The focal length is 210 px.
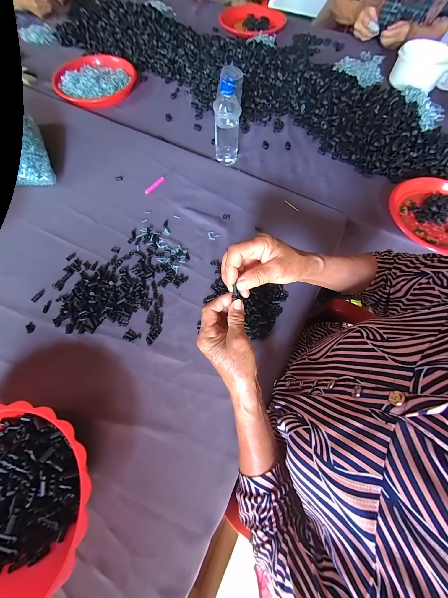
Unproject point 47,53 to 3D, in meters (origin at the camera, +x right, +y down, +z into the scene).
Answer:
(-0.667, -0.927, 0.807)

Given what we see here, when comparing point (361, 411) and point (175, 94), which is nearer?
point (361, 411)

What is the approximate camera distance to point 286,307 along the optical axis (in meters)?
0.432

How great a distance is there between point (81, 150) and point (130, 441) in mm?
699

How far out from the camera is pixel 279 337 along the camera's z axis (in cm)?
42.2

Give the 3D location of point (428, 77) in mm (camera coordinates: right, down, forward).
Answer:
(700, -759, 732)

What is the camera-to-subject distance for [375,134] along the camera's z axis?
59.0cm

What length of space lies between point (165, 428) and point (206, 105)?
0.903 meters

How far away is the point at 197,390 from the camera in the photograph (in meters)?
0.373

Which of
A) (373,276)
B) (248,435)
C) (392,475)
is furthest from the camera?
(373,276)

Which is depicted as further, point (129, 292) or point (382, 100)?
point (382, 100)

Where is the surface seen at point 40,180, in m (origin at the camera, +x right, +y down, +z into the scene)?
(-0.441, -0.285, 0.513)

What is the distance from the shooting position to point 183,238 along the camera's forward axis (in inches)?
19.06

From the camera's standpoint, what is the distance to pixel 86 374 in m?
0.378

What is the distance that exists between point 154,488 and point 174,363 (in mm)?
183

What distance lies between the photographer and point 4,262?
444mm

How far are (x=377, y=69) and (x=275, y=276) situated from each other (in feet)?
3.556

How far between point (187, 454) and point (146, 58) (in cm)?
118.5

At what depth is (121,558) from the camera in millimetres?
296

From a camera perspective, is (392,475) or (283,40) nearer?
(392,475)

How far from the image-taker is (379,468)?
158mm

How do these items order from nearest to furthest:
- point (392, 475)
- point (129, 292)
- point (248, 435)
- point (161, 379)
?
point (392, 475), point (248, 435), point (161, 379), point (129, 292)

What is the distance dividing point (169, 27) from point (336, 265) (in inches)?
41.05
